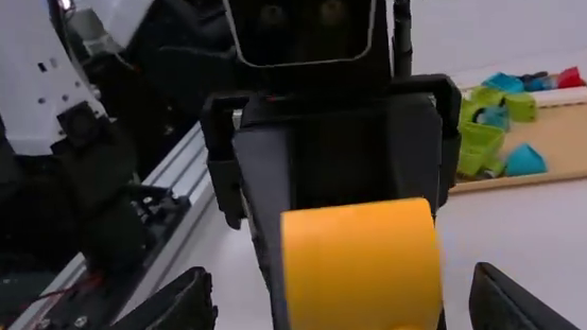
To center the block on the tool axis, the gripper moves 0.2in to the right and 0.5in up.
